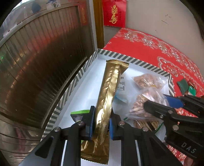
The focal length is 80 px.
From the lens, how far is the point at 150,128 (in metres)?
0.107

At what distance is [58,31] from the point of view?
0.836 feet

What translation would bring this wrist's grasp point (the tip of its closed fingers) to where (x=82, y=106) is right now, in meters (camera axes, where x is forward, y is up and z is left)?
(0.028, -0.005, 0.040)

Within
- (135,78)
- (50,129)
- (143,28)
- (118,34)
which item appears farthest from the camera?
(143,28)

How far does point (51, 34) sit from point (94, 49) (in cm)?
44.0

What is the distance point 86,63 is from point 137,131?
0.540ft

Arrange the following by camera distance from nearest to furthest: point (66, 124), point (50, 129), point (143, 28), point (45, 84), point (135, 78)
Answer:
1. point (50, 129)
2. point (66, 124)
3. point (135, 78)
4. point (45, 84)
5. point (143, 28)

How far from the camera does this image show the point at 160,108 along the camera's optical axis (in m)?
0.078

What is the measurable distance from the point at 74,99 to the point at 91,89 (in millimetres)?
44

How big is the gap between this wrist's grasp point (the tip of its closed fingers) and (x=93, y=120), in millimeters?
44

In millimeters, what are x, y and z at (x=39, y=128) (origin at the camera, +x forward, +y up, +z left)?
(312, -239, 362)

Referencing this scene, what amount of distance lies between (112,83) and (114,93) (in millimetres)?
16

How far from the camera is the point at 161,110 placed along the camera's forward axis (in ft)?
0.241

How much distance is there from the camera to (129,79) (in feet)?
0.611

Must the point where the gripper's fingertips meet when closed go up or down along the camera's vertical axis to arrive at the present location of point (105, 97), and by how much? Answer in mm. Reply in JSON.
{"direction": "up", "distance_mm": 23}

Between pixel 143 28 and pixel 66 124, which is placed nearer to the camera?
pixel 66 124

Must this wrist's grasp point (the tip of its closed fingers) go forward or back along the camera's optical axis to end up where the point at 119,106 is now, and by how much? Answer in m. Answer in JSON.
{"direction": "forward", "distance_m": 0.023}

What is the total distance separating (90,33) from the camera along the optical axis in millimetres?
481

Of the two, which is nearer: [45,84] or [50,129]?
[50,129]

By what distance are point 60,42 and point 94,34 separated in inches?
12.48

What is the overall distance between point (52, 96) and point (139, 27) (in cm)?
74.3

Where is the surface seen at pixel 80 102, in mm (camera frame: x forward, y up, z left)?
(163, -32, 44)

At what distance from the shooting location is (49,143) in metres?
0.047

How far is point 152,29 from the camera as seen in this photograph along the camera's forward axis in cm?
35.4

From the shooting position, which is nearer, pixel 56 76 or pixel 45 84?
pixel 45 84

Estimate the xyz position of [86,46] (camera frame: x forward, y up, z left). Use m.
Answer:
(0.517, 0.310, 0.106)

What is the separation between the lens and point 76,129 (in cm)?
6.6
